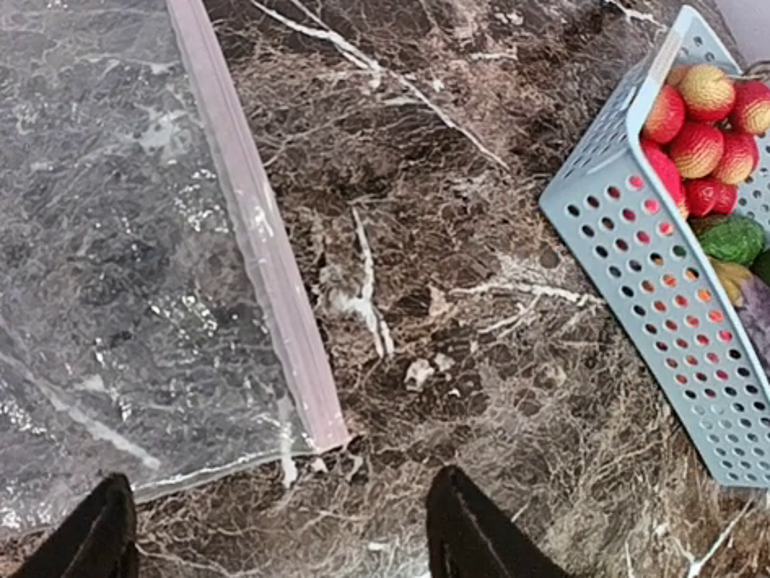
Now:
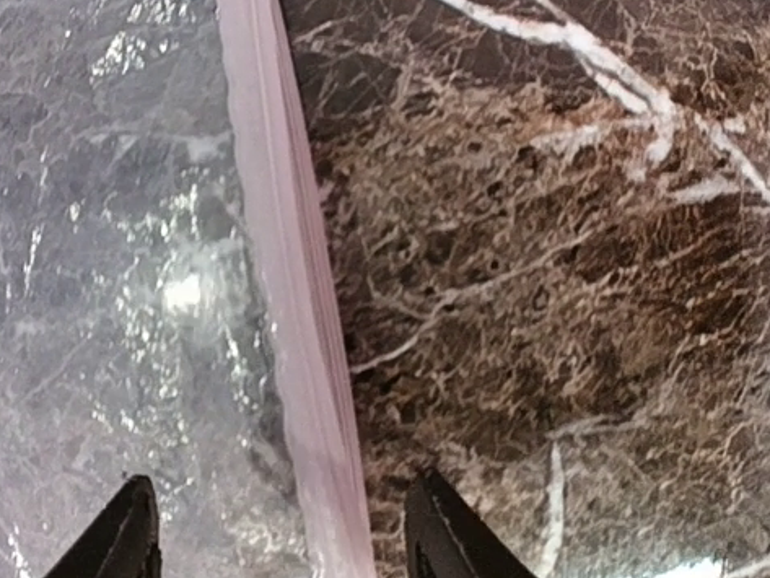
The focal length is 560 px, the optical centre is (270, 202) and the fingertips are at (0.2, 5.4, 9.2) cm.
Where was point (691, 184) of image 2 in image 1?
[392, 98]
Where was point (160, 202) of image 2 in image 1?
[136, 93]
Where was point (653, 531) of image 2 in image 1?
[418, 257]
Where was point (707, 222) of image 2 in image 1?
[402, 113]
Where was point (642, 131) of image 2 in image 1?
[366, 75]
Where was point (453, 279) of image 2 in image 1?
[289, 130]
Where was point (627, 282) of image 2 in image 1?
[369, 135]
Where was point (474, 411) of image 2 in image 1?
[310, 190]
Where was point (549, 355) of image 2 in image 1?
[339, 164]
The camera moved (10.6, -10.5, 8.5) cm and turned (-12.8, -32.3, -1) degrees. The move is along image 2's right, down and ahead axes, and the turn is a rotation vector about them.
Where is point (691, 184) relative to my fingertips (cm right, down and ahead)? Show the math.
Match in image 1: (392, 98)
Lens distortion: significant, but it mostly cancels in the depth
Corrected for the turn = (392, 98) rotated by (12.8, 32.3, 1) degrees = (864, -108)
Parallax in y = -108 - 184 = -292 px
Pixels from centre = -108 - 202 = -310 px
Depth = (focal length × move down - pixels from centre × move ahead) / parallax = (560 × (-10.5) - (-310) × 8.5) / (-292) = (-5880 - (-2635)) / (-292) = -3245 / (-292) = 11.1 cm
Right of the camera ≈ 10.4 cm
Down from the camera ≈ -0.4 cm
Offset = (right, down, depth) - fingertips = (10.4, -0.4, 11.1) - (0.2, 5.4, 9.2) = (10.2, -5.8, 1.9) cm
Between the fingers? no
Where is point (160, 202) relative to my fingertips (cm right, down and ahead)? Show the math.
Match in image 1: (136, 93)
Lens distortion: small
Corrected for the turn = (136, 93) rotated by (12.8, 32.3, 1) degrees = (468, -54)
Parallax in x = 468 - 160 = 308 px
Pixels from centre = 468 - 270 = 198 px
Depth = (focal length × move right - pixels from centre × move ahead) / parallax = (560 × 10.6 - 198 × 8.5) / 308 = (5936 - 1683) / 308 = 4253 / 308 = 13.8 cm
Right of the camera = (x - centre x) × depth / focal length = (160 - 270) × 13.8 / 560 = -2.7 cm
Down from the camera = (y - centre y) × depth / focal length = (202 - 202) × 13.8 / 560 = 0.0 cm
Offset = (right, down, depth) - fingertips = (-2.7, 0.0, 13.8) - (0.2, 5.4, 9.2) = (-2.9, -5.4, 4.6) cm
Between the fingers? no
